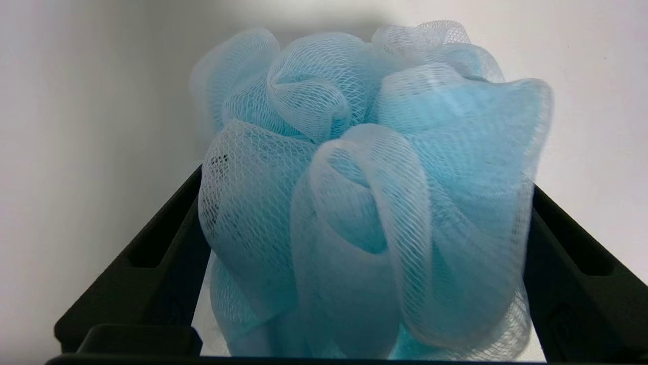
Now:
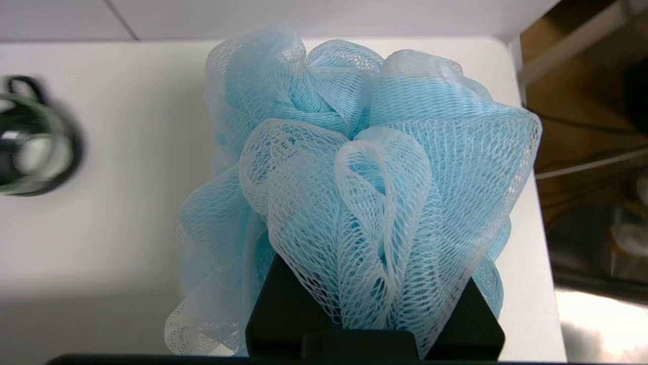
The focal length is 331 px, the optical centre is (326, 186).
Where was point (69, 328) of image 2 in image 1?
out of view
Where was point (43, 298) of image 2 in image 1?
out of view
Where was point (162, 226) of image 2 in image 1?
[47, 258]
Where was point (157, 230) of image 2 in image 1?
[37, 266]
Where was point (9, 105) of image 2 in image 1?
out of view
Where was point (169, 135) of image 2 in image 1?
[31, 80]
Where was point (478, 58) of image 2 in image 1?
out of view
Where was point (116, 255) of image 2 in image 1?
out of view
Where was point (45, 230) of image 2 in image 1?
out of view
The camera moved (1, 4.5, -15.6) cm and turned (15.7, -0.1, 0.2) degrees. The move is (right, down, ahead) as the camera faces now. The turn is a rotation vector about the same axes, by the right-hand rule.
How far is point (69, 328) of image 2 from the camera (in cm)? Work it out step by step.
Same point in image 1: out of view, so can't triangulate
Depth by eye ≈ 28.0 cm
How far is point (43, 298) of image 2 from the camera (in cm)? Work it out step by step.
Same point in image 1: out of view, so can't triangulate
Depth by eye ≈ 28.1 cm
